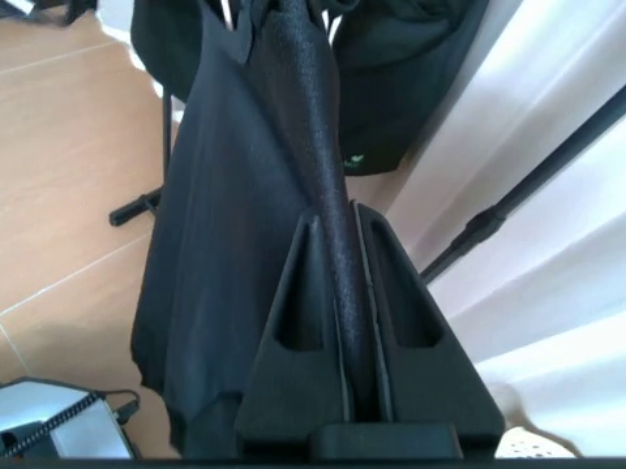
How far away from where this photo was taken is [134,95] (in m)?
1.413

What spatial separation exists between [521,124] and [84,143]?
3.911 ft

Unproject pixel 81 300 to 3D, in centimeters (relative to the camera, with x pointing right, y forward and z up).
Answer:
(-57.8, 103.9, -16.5)

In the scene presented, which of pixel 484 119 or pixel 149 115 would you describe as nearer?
pixel 484 119

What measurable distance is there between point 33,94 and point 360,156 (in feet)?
3.746

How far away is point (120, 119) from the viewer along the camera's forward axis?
53.09 inches

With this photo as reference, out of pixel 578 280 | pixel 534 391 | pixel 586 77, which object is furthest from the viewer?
pixel 534 391

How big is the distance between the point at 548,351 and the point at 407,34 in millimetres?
755

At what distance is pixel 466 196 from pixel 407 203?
0.455 ft

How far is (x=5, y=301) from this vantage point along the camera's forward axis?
0.985 meters

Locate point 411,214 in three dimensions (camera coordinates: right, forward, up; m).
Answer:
(0.218, 0.927, 0.045)

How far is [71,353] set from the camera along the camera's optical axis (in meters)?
0.973

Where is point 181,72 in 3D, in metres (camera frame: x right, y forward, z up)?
(-0.208, 0.665, 0.259)

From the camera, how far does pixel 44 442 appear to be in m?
0.751

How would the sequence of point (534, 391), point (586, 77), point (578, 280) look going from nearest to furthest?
point (586, 77)
point (578, 280)
point (534, 391)

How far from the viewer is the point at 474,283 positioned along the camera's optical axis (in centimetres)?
93.4

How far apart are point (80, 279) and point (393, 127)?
86.8 centimetres

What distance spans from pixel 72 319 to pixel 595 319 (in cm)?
114.4

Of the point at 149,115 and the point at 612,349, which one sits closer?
the point at 612,349

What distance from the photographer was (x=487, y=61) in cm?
59.8

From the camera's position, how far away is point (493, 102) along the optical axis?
63.9cm

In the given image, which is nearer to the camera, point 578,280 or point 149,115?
point 578,280

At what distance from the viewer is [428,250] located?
3.289ft
